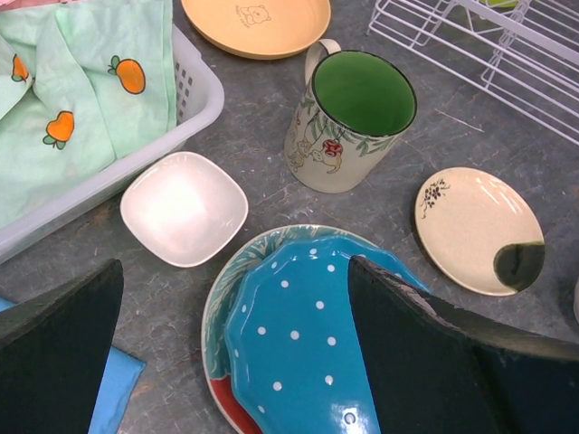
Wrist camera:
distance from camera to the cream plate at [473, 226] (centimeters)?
44.2 cm

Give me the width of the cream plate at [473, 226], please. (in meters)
0.152 m

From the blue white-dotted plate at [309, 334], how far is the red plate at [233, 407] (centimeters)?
8.9 cm

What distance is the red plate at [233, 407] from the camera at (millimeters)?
313 mm

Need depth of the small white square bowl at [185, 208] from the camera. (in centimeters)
38.6 cm

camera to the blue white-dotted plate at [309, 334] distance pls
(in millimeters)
344 mm

